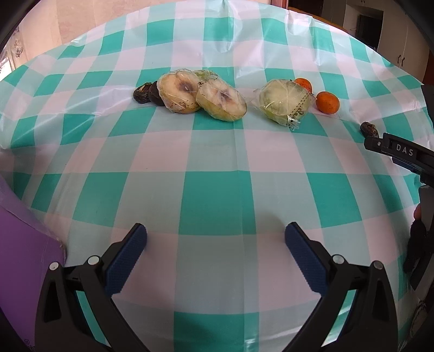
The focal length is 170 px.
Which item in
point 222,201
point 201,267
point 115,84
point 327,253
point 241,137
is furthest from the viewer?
point 115,84

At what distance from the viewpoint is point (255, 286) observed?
93 mm

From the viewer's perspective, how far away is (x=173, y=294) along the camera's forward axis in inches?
3.53

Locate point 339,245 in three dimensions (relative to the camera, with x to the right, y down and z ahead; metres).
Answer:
(0.103, 0.057, 0.104)

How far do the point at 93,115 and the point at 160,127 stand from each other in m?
0.141

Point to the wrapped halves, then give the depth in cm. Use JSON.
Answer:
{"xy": [221, 101], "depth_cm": 16.4}

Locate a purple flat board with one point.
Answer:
(24, 271)

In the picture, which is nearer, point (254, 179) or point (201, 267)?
point (201, 267)

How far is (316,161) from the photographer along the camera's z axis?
0.154m

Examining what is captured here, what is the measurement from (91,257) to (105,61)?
13.86 inches

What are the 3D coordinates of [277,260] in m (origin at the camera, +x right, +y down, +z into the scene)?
(0.044, 0.058, 0.103)

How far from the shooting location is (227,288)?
93mm

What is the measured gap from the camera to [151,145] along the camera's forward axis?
0.167 metres

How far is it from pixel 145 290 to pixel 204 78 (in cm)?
25.1

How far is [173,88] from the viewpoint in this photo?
172mm

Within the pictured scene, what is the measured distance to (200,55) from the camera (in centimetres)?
24.4

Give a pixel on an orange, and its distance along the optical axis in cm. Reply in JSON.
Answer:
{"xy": [328, 101], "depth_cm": 19.1}

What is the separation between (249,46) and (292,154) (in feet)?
0.752

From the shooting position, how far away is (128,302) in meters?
0.082

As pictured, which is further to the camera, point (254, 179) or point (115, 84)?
point (115, 84)
